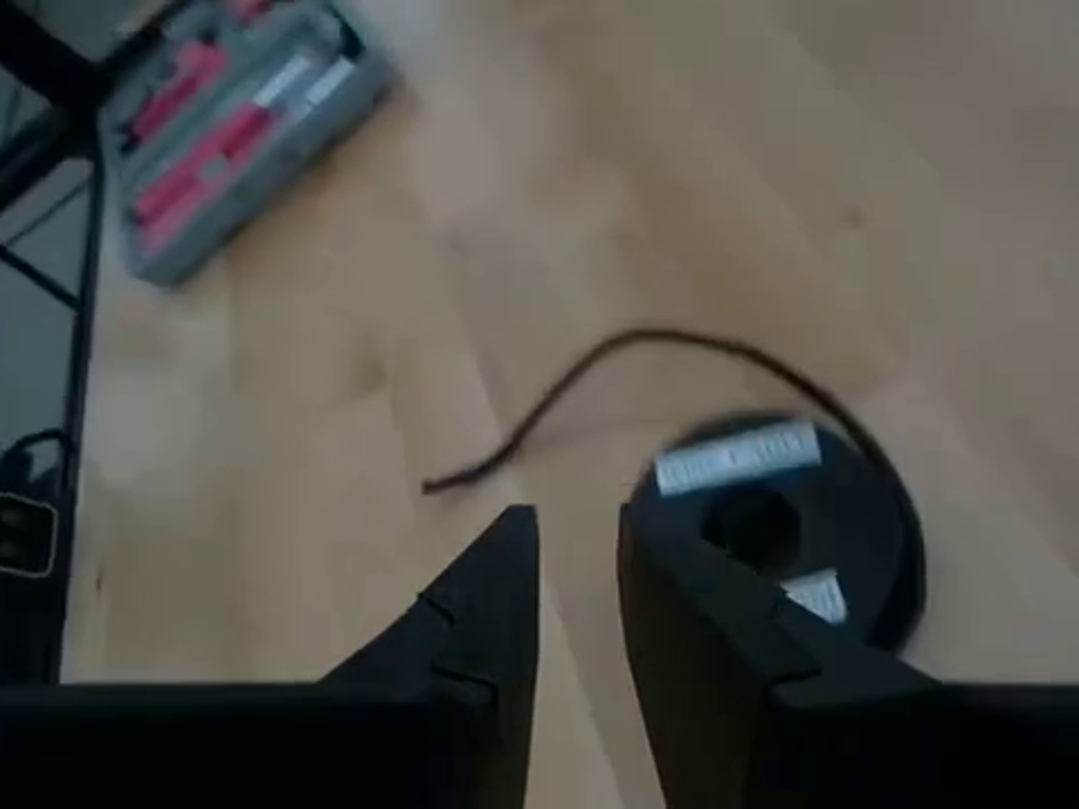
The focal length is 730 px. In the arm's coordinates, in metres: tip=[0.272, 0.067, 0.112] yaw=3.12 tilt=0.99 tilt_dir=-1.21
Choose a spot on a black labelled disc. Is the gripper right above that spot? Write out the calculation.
Black labelled disc: at (803, 524)
Going straight down, the gripper lands at: (774, 667)
Offset right in the image ~ 0.018 m
Offset up in the image ~ 0.027 m
Image right, in the arm's axes = (cos(yaw), sin(yaw)) = (cos(3.12), sin(3.12)) = (-1.000, 0.022)
Image up, in the arm's axes = (-sin(yaw), cos(yaw)) = (-0.022, -1.000)
Move = offset right * image right + offset up * image up = 0.018 * (-1.000, 0.022) + 0.027 * (-0.022, -1.000) = (-0.019, -0.027) m
Target = tip + move = (0.272, 0.067) + (-0.019, -0.027) = (0.253, 0.040) m
Length of the move = sqrt((-0.019)**2 + (-0.027)**2) = 0.033 m
Lined up (within 0.02 m)? 0.033 >= 0.02, so no
